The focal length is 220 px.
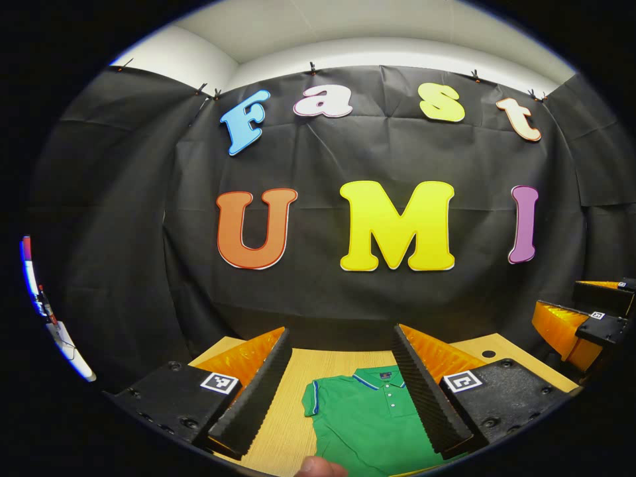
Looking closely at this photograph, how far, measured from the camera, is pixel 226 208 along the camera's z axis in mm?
683

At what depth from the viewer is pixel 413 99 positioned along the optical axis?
1.949 ft

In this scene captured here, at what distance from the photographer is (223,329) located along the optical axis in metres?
0.66

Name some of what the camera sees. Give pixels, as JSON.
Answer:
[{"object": "light wooden table", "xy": [295, 424]}, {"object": "green polo shirt", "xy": [364, 421]}]

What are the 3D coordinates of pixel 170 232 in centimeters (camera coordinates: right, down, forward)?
(-59.6, -2.9, 70.0)

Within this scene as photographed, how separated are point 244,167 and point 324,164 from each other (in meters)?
0.29

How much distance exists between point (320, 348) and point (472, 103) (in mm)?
1258

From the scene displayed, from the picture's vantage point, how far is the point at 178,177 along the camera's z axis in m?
0.72

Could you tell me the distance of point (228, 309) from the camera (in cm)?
64.3

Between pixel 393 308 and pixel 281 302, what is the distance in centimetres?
33.2

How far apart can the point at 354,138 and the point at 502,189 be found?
556 mm

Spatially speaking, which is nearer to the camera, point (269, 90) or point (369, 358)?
point (369, 358)

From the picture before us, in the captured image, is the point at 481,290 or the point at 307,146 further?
the point at 307,146

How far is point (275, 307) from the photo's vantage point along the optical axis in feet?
2.00

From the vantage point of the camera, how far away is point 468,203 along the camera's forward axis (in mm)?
535

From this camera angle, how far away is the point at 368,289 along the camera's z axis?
566 millimetres

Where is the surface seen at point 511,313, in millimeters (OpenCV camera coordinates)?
(678, 305, 468)
